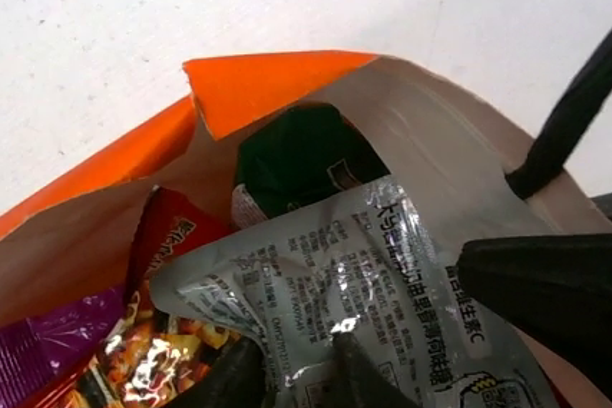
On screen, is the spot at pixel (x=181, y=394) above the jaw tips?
No.
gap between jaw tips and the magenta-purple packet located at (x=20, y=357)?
I estimate 9.2 cm.
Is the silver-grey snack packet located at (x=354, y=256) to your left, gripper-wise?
no
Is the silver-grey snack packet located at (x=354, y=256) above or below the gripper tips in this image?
In the image, the silver-grey snack packet located at (x=354, y=256) is above the gripper tips.
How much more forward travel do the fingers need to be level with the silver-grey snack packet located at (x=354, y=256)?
I'd say 2.0 cm.
